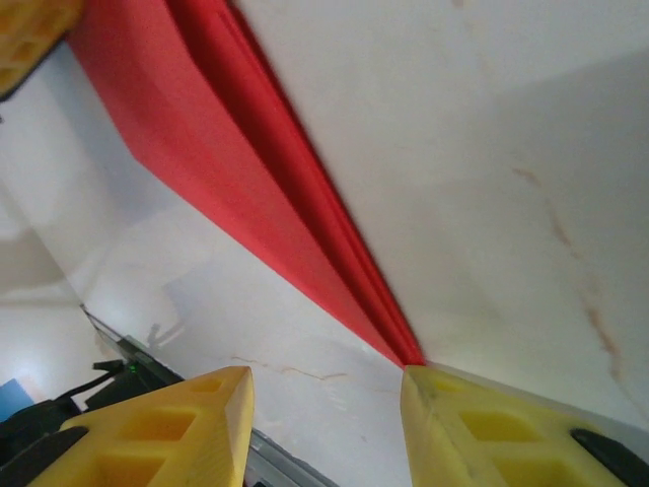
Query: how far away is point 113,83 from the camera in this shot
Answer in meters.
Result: ~0.133 m.
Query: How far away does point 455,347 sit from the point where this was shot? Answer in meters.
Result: ~0.084 m.
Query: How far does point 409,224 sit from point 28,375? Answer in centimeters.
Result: ~72.8 cm.
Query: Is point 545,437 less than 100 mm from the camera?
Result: Yes.
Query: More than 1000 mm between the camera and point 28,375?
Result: No.
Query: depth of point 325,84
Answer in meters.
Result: ~0.072 m.
